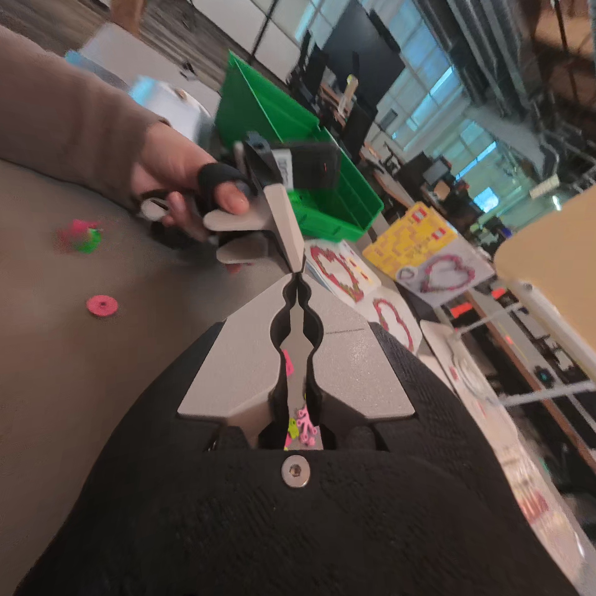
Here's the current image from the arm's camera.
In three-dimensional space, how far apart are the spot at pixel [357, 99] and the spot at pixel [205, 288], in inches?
About 106.3 inches.
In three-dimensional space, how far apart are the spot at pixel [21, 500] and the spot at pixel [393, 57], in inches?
About 276.8 inches.
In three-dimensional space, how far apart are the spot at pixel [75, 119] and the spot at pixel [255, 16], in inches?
About 279.0 inches.
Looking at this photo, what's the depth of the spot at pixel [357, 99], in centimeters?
About 220.4 centimeters.
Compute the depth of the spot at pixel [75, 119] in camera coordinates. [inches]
About 7.2 inches.
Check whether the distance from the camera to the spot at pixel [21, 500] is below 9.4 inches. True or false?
True.
